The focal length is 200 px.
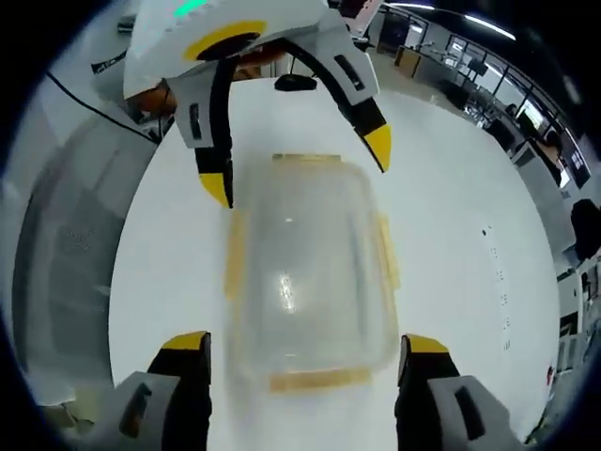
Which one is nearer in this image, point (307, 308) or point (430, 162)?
point (307, 308)

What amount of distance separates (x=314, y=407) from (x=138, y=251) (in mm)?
275

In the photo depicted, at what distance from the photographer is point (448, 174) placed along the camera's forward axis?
0.286 m

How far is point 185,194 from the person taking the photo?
0.760ft

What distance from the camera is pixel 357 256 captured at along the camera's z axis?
209 mm

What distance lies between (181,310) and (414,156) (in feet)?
1.375

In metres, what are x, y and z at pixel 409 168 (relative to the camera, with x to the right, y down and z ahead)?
(0.179, -0.118, 0.276)

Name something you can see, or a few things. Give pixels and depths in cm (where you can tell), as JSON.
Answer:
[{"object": "white desk", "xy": [451, 216], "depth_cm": 24.3}, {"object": "clear plastic food container", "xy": [305, 268]}]

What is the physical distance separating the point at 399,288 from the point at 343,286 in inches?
2.62

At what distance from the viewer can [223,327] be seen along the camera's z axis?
17.0 centimetres

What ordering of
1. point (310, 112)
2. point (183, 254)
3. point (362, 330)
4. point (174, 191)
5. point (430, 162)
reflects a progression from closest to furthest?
point (362, 330), point (183, 254), point (174, 191), point (430, 162), point (310, 112)

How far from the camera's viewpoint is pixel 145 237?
0.203m

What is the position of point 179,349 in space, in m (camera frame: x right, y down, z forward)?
(-0.059, 0.052, 0.071)

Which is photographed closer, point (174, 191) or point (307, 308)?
point (307, 308)

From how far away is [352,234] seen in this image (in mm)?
219

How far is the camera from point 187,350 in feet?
0.236

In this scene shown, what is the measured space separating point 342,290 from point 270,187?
15.0cm

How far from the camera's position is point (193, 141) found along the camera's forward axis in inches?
4.31
